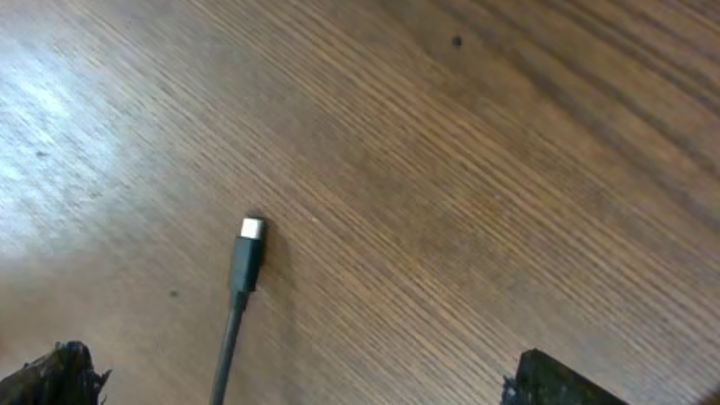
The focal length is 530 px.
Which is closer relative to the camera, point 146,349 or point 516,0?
point 516,0

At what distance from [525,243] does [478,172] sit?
0.98 inches

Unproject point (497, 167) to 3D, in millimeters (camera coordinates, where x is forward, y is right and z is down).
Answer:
(160, 40, -10)

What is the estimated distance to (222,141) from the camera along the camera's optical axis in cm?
18.3

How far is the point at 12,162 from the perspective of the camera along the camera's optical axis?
0.211 m

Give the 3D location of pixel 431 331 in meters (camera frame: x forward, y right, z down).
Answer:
(0.173, 0.022, 0.041)

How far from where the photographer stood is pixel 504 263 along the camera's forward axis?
0.164 meters

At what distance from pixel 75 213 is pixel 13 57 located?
0.231 feet

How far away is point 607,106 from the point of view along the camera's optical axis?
0.492ft

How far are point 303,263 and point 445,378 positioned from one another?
59 millimetres

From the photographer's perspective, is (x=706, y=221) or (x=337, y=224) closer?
(x=706, y=221)

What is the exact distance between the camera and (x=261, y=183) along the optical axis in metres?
0.181

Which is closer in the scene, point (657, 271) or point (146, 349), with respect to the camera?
point (657, 271)

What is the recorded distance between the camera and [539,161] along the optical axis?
15.7cm

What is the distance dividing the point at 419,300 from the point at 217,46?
0.360ft

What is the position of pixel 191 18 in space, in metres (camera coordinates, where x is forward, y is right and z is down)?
(0.178, -0.060, -0.065)

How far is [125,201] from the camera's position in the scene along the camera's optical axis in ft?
0.650

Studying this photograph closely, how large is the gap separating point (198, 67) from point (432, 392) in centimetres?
13.6

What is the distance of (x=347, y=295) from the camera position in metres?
0.179

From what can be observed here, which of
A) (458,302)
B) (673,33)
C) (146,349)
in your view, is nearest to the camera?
(673,33)

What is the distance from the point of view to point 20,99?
0.205m

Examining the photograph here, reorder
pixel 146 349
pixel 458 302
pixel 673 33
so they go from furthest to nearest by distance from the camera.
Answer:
pixel 146 349
pixel 458 302
pixel 673 33

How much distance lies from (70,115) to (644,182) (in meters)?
0.201
